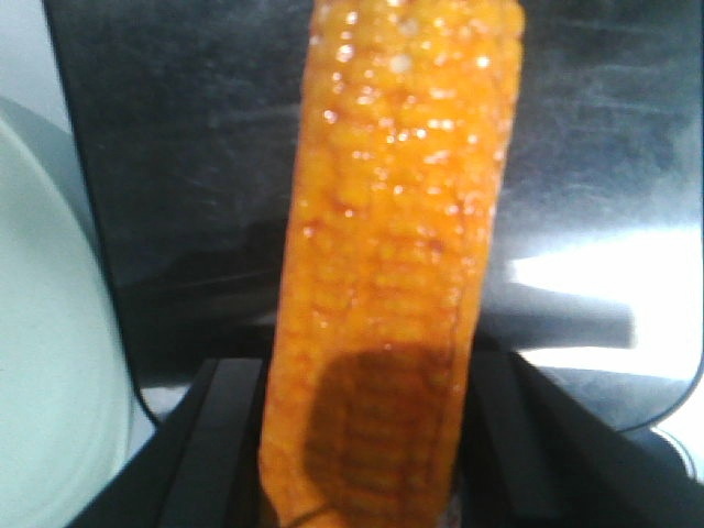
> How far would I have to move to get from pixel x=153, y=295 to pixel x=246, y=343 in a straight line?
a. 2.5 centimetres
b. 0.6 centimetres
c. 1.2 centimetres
a
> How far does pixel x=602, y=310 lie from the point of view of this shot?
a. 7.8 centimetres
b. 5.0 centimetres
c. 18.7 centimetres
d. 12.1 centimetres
d
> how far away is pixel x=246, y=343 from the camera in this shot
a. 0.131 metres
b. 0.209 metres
a
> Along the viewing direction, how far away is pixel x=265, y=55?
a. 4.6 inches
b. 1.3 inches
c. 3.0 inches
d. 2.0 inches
a
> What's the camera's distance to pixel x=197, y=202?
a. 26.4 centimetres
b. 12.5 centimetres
b
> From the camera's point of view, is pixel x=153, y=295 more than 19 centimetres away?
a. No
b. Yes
a
